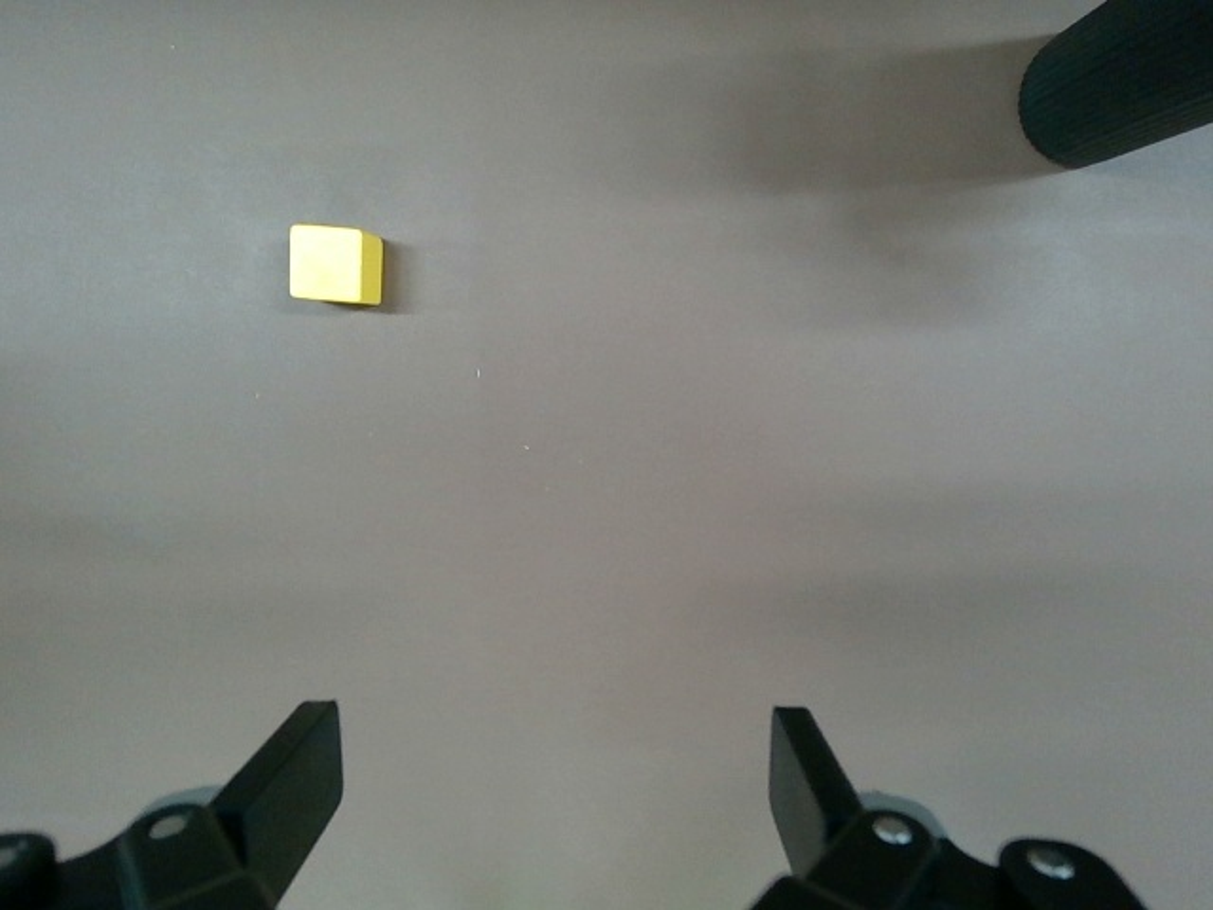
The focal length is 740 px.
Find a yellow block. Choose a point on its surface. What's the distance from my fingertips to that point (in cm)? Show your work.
Where the fingertips would meet: pixel (562, 725), depth ≈ 16.4 cm
Yellow block: pixel (334, 260), depth ≈ 50.1 cm
Ahead = object depth − fingertip depth = 50.1 − 16.4 = 33.7 cm
Right of the fingertips ≈ -17.9 cm
Down from the fingertips ≈ -19.5 cm
Distance = √(ahead² + right² + down²) = √(33.7² + (-17.9)² + (-19.5)²) = 42.9 cm
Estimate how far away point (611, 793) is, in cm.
61.9
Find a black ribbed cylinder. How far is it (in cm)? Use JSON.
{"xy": [1122, 84], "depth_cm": 41.3}
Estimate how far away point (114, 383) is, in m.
0.563
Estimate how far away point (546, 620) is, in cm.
59.4
